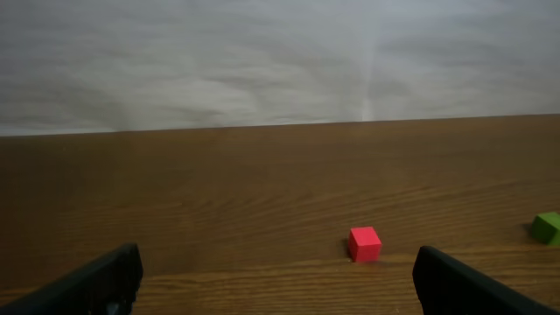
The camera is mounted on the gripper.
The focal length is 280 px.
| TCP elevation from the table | 17.2cm. |
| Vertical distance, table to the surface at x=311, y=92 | 6.9cm. |
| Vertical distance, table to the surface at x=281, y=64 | 13.2cm. |
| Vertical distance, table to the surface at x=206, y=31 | 19.7cm. |
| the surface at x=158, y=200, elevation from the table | 0.0cm. |
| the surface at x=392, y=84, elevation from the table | 8.4cm. |
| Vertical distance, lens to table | 25.0cm. |
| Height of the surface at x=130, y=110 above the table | 4.6cm. |
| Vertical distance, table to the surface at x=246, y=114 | 2.4cm. |
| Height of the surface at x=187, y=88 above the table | 8.8cm. |
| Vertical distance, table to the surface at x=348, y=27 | 20.1cm. |
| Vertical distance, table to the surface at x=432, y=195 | 0.0cm. |
